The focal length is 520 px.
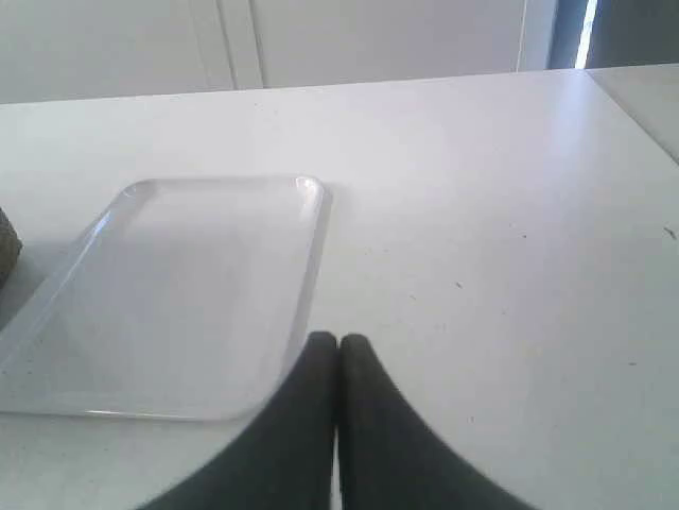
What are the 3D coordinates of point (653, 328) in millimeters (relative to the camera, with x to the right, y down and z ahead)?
(179, 54, 300)

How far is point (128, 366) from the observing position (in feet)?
1.081

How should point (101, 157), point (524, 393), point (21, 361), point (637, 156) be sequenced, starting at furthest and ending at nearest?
point (101, 157) → point (637, 156) → point (21, 361) → point (524, 393)

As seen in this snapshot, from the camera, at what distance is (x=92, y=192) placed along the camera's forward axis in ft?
1.718

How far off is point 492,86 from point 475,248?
302mm

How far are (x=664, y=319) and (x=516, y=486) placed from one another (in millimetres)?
141

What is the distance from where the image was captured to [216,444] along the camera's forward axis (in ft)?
0.909

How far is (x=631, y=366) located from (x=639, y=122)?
1.001ft

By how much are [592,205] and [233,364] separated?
0.288 metres

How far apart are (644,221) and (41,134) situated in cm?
66.8

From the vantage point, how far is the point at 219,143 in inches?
23.10

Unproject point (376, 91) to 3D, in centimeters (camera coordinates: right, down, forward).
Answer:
(4.7, -17.5, 64.7)

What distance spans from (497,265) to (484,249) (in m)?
0.020

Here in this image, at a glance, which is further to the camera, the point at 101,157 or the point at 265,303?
the point at 101,157

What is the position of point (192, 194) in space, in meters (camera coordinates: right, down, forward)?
(-0.139, -0.037, 0.498)

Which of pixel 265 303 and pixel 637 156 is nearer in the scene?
pixel 265 303

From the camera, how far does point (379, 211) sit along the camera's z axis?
43.3 centimetres

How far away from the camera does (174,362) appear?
32.7 centimetres

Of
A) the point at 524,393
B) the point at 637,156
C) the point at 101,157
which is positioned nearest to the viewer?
the point at 524,393

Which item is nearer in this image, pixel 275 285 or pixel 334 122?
pixel 275 285

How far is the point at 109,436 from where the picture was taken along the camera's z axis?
0.290m

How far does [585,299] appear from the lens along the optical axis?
32.5 cm

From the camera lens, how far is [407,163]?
1.616 ft
